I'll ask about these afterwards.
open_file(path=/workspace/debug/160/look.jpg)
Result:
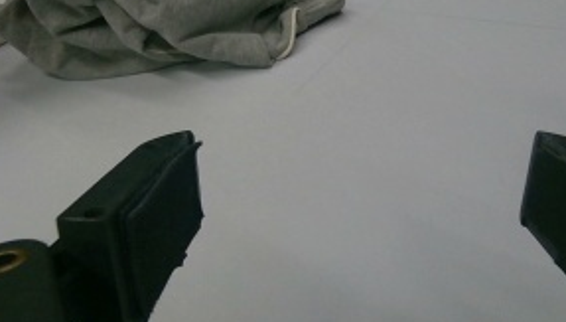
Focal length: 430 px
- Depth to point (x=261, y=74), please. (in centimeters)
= 30.9
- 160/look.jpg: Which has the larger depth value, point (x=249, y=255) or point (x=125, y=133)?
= point (x=125, y=133)
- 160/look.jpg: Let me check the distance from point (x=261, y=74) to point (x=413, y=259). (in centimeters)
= 18.3
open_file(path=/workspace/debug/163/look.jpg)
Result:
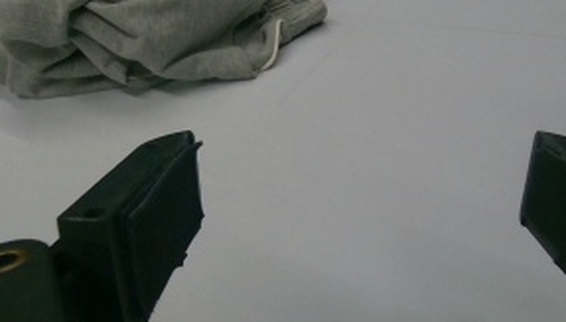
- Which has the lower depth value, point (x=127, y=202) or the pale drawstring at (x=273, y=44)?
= point (x=127, y=202)
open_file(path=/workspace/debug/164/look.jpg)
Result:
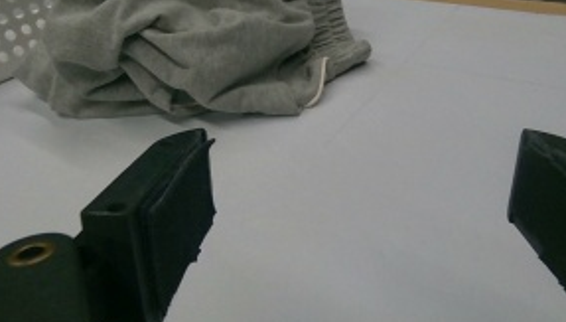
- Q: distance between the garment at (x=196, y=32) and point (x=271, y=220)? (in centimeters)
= 13.8
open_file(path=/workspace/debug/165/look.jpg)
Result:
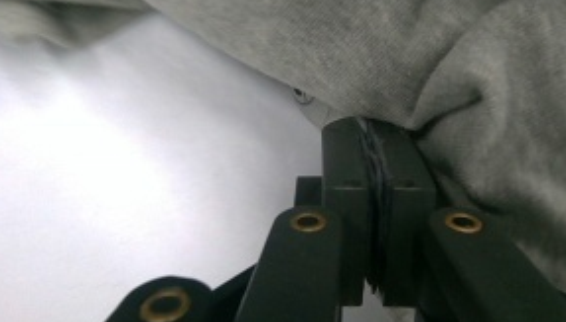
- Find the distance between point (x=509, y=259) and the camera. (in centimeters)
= 5.9
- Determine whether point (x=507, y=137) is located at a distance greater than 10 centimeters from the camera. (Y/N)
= N
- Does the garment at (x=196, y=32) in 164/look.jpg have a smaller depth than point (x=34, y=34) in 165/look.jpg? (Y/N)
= N
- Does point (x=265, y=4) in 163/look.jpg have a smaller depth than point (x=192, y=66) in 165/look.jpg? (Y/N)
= N
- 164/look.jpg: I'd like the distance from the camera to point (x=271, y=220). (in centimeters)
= 23.3
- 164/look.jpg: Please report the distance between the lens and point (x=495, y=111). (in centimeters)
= 28.2
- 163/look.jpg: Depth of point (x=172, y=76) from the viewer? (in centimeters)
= 30.7
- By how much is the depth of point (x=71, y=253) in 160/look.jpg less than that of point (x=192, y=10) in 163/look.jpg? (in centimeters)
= 23.1
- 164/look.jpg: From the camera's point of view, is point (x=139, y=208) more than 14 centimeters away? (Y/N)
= N
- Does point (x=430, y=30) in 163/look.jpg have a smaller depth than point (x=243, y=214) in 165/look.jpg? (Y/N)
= N
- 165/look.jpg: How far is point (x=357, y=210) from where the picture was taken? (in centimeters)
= 7.7
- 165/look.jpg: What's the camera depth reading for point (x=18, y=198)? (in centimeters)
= 12.5
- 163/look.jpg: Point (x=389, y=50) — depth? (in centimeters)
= 30.9
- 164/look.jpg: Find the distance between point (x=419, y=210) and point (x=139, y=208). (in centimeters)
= 18.0
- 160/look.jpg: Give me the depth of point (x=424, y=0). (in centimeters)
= 34.7
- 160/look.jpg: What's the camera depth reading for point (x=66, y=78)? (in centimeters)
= 35.6
